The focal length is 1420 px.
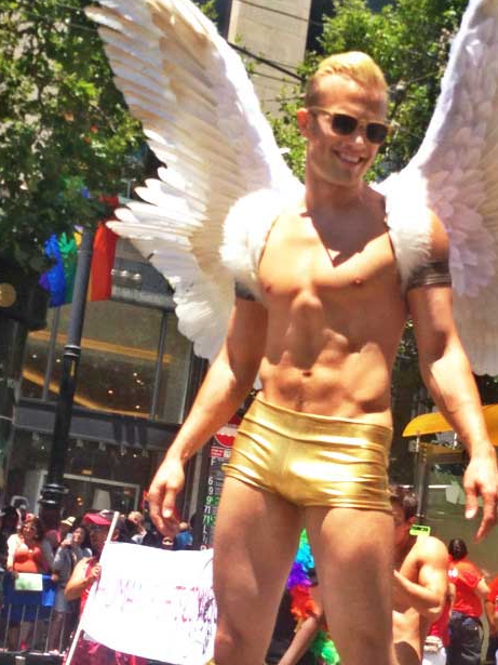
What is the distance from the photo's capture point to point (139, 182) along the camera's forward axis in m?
17.4

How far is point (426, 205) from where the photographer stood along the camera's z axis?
3768 mm

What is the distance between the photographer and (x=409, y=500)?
759 cm

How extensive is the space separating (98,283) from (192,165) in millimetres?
19038

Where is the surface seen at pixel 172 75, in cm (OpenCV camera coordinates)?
(-23, -76, 419)

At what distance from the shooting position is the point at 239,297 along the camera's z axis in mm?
3874

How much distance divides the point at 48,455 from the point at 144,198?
20.0 metres

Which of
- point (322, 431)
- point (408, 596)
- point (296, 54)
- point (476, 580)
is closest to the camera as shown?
point (322, 431)

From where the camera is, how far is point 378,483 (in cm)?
345

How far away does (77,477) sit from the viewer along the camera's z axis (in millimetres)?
24179

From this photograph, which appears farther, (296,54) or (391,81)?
(296,54)

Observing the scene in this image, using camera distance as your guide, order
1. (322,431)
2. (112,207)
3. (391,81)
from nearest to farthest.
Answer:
(322,431), (112,207), (391,81)

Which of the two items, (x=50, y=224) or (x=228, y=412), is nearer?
(x=228, y=412)

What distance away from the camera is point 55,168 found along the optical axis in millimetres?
14539

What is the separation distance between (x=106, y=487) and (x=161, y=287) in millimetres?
3794

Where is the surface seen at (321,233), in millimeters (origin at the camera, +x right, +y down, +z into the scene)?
(187, -257, 3665)

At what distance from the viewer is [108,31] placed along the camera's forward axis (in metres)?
4.25

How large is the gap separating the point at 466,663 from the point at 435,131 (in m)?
11.4

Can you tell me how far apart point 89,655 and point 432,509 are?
8.29 meters

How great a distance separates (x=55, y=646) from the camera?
1360 cm

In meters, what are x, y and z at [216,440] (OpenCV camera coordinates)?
(-0.47, 1.58, 20.75)

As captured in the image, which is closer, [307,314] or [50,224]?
[307,314]

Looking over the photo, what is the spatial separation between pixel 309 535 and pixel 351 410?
33 centimetres
